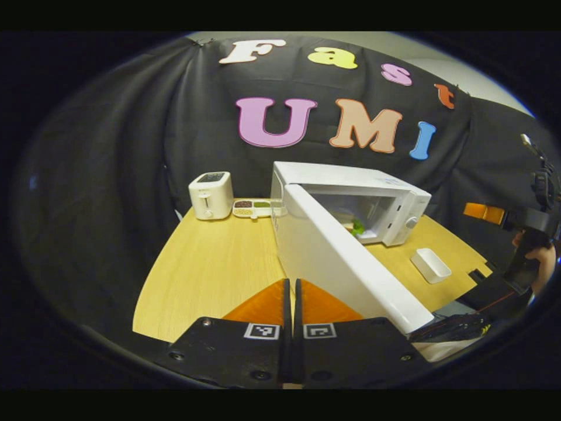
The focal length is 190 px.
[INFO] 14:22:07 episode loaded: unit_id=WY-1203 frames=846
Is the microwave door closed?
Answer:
No, it's open.
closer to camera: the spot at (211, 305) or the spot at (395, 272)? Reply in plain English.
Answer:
Going with the spot at (211, 305).
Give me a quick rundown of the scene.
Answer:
Wide fisheye view over a light wood table with an open white microwave, a white toaster, a sectioned tray and a small white container. Black cloth hangs behind it with colourful letters reading "Fast UMI". A gripper with orange fingertips is at the bottom, and another orange-tipped device is at the right near someone's hand.
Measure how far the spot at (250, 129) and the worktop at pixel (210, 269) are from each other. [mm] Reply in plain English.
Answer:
I'd say 626 mm.
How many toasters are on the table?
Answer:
There is one toaster.
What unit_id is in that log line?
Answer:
WY-1203
